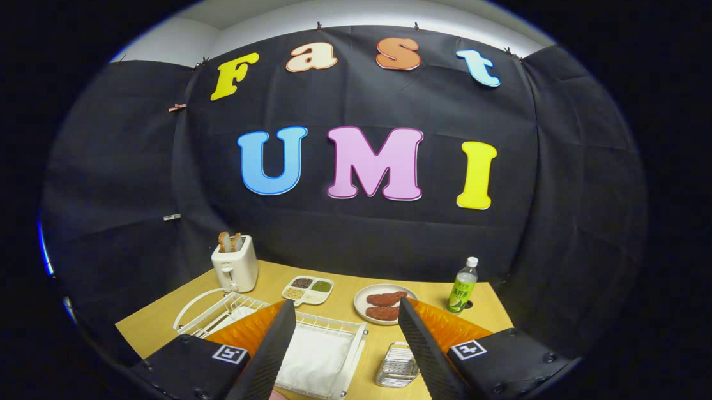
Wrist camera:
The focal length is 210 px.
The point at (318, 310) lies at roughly 21 inches from the camera.
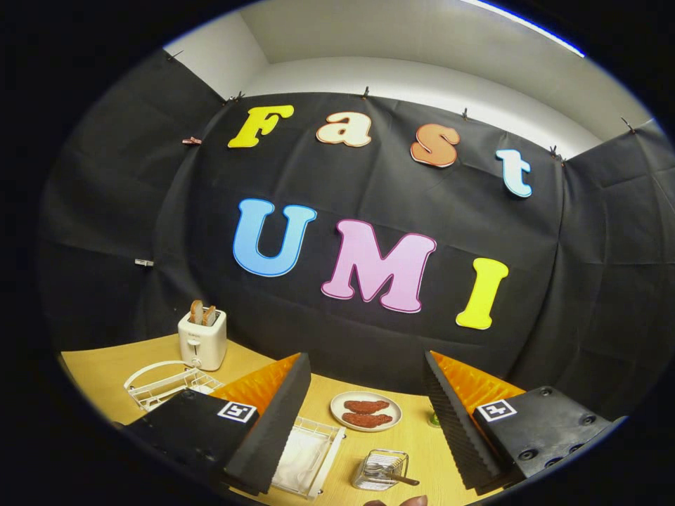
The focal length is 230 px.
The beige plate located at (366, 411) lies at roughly 19 inches from the camera.
